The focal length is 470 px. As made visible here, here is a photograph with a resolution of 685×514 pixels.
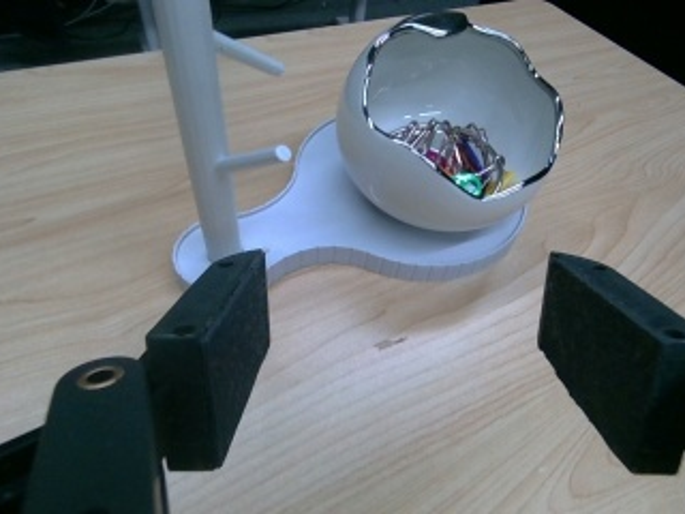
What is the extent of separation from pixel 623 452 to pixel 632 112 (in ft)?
1.574

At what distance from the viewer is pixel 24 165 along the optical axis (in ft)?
1.060

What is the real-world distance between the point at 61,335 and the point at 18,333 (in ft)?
0.069

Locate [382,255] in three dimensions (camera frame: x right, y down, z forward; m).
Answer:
(0.025, -0.001, 0.284)

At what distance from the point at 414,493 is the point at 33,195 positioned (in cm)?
29.3

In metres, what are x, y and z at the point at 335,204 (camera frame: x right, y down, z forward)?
(-0.005, -0.035, 0.309)

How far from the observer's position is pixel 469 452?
0.747 feet

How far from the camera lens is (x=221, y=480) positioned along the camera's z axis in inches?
8.36

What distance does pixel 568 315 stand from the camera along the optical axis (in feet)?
0.293

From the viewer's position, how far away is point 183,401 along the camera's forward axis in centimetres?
7.1

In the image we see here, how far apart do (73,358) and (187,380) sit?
0.208 metres

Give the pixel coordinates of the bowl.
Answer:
(444, 161)

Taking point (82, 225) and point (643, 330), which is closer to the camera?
point (643, 330)

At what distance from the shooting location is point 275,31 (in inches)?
69.37

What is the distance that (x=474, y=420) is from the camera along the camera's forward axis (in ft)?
0.781

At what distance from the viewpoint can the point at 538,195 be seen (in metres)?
0.354

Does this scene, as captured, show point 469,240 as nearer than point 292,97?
Yes

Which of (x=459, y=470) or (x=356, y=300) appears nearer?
(x=459, y=470)
